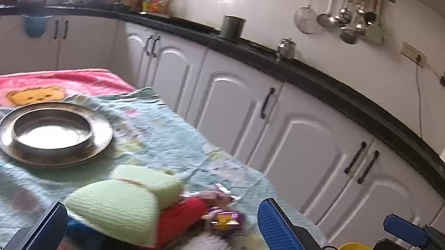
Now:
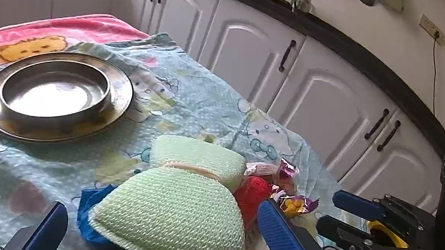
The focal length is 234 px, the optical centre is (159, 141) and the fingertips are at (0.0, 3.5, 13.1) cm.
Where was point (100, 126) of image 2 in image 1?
[82, 159]
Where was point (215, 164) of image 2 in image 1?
[150, 180]
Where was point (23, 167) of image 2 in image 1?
[24, 180]
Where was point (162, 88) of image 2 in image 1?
[137, 134]
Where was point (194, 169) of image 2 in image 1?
[132, 181]
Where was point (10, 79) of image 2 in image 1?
[19, 119]
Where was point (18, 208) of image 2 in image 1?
[17, 207]
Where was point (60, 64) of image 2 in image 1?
[57, 111]
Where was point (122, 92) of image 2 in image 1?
[103, 136]
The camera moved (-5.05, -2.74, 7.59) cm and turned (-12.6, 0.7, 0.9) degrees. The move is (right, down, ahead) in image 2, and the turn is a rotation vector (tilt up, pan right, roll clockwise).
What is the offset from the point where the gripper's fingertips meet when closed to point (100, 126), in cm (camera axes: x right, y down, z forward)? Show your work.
Match in image 1: (82, 159)
Lens distortion: too large to triangulate
Depth by eye ≈ 23.6 cm
Right of the camera ≈ -6.1 cm
Down from the camera ≈ -1.5 cm
From the fingertips = (right, down, depth) − fingertips = (-6.1, -1.5, 23.6) − (0.0, 3.5, 13.1) = (-6.1, -5.0, 10.5) cm
Between the fingers? no
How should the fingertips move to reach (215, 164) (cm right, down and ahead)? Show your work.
Match in image 1: (150, 180)
Lens distortion: small
With the camera's turn undone = (150, 180) rotated by (12.6, -0.7, -0.9) degrees = (147, 128)
Shift in x = 147 − 215 = -68 px
Pixels from centre = 147 − 159 = -12 px
Depth = (focal length × move right − pixels from centre × move ahead) / shift = (234 × (-5.05) − (-12) × 7.59) / (-68) = (-1181.7 − (-91.08)) / (-68) = -1090.62 / (-68) = 16.0 cm
Right of the camera = (x − centre x) × depth / focal length = (215 − 159) × 16.0 / 234 = 3.8 cm
Down from the camera = (y − centre y) × depth / focal length = (164 − 141) × 16.0 / 234 = 1.6 cm
From the fingertips = (right, down, depth) − fingertips = (3.8, 1.6, 16.0) − (0.0, 3.5, 13.1) = (3.8, -1.9, 2.9) cm
Between the fingers? no
